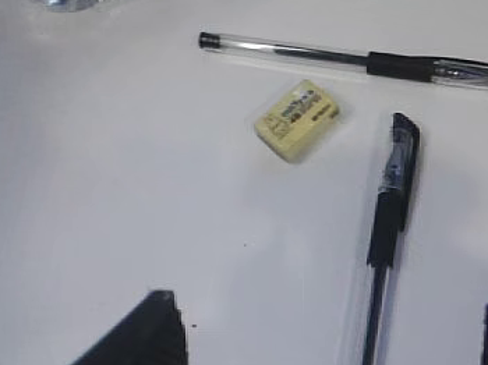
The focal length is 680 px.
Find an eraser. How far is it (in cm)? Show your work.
Location: (296, 120)
Endpoints: (270, 149), (326, 92)
Apparent span = sqrt((326 - 270)**2 + (149 - 92)**2) = 80 px
Actual span ~ 3.5 cm
Depth = focal length * actual span / apparent span = 680 * 3.5 / 80 = 29.8 cm
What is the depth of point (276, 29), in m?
0.331
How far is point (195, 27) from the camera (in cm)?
33.9
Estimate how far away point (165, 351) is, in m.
0.104
